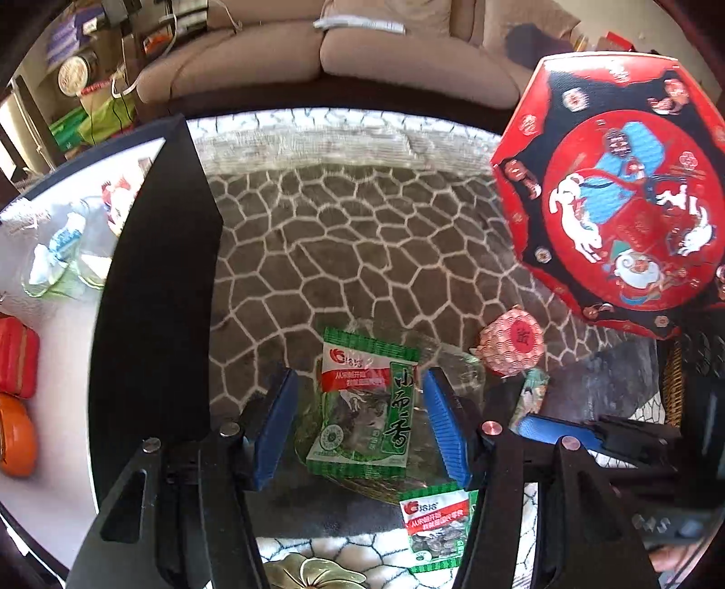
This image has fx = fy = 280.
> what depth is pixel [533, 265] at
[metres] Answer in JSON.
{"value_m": 0.234}
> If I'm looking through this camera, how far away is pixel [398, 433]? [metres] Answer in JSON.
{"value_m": 0.161}
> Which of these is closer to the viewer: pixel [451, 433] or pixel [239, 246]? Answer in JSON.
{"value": "pixel [451, 433]"}
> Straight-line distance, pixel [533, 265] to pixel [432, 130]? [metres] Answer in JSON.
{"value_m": 0.228}
